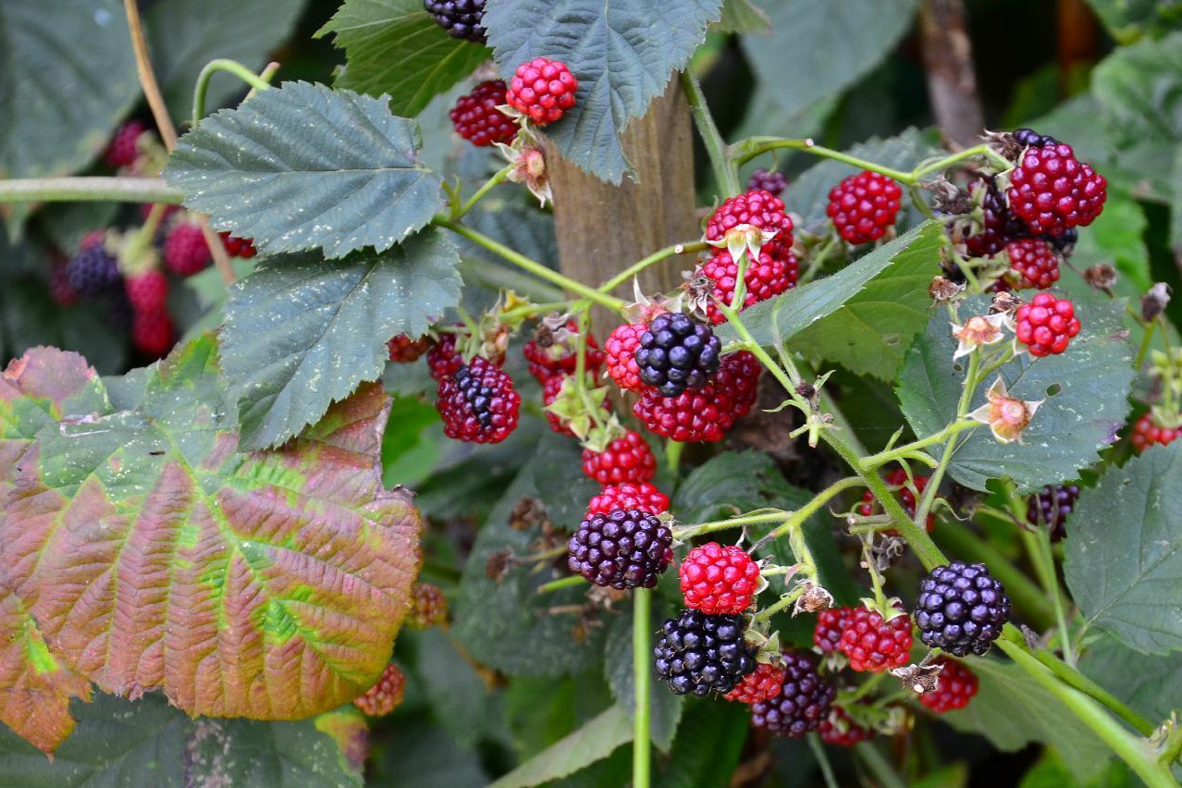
distance from camera to the wooden post at (633,203) in cm? No need to be exact. around 43 centimeters
How long is the pink red berry at (704,403) in reality in cm? No need to be exact. around 3 centimeters
Planning a pinch grasp on the wooden post at (633,203): how wide is it in cm? No need to be exact. around 4 centimeters
Can you estimate how wide the ripe black blackberry at (962,609) actually is in cm? No need to be exact. around 2 centimeters
what is distance between the wooden post at (633,203) and the ripe black blackberry at (962,609)
[cm] No need to be exact. around 14 centimeters
